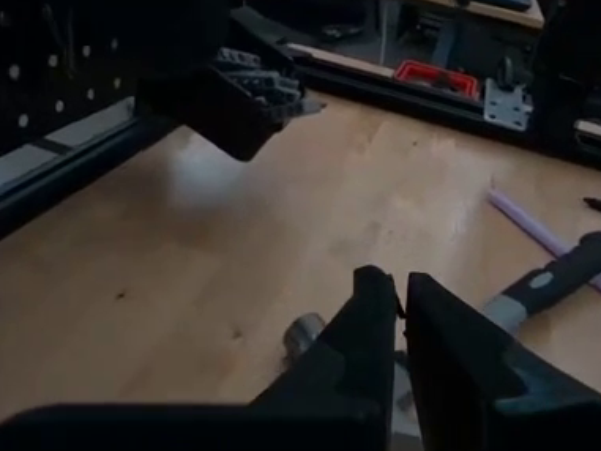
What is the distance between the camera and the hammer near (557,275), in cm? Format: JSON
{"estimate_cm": 33.2}

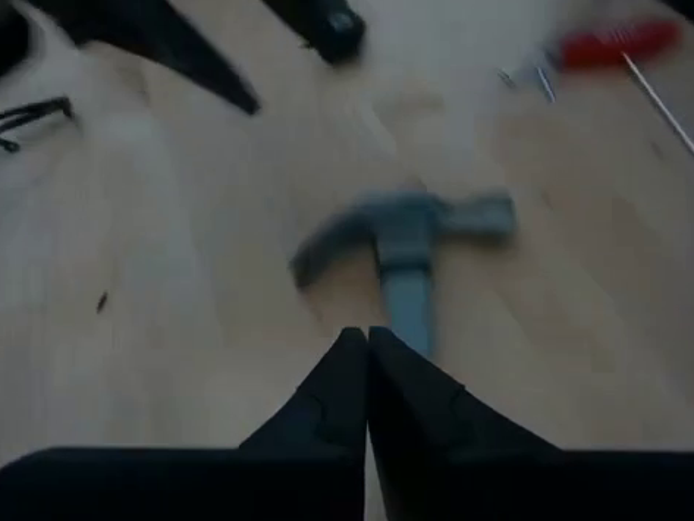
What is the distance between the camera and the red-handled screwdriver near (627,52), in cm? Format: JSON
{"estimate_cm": 30.8}

